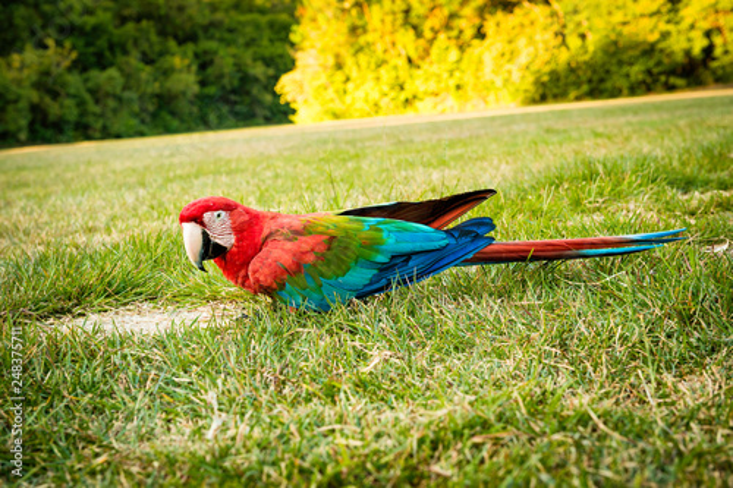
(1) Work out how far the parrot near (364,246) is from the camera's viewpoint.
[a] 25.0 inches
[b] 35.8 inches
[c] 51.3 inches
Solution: b
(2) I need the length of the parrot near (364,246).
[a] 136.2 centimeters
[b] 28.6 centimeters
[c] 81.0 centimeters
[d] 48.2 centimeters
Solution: c
